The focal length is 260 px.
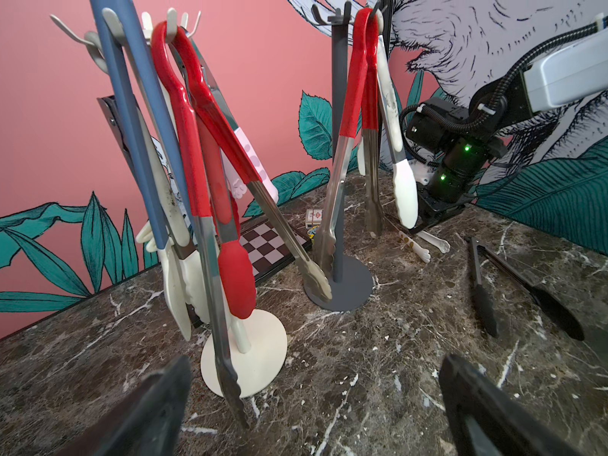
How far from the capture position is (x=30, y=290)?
20.20 inches

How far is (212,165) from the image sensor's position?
8.32 inches

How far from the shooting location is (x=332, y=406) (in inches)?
14.09

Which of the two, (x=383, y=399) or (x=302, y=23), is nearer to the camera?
(x=383, y=399)

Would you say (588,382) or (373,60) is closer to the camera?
(373,60)

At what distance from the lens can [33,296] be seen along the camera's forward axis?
0.520 metres

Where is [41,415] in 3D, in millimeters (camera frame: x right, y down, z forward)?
(-378, 253, 385)

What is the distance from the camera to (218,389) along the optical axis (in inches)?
15.17

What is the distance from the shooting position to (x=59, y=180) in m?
0.477

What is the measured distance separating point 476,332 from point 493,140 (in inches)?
11.25

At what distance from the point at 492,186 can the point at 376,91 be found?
602 millimetres

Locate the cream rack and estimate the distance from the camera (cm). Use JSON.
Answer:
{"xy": [253, 355], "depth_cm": 41.7}

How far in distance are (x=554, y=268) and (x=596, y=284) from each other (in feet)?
0.196

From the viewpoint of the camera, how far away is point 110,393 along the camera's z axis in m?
0.398

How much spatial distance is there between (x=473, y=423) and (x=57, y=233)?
67.8 centimetres

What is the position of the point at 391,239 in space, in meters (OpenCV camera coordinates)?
(0.211, 0.026, 0.609)

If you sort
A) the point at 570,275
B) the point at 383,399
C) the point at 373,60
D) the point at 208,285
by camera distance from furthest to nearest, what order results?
the point at 570,275 > the point at 383,399 > the point at 373,60 > the point at 208,285

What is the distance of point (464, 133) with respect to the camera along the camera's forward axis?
35.6 centimetres
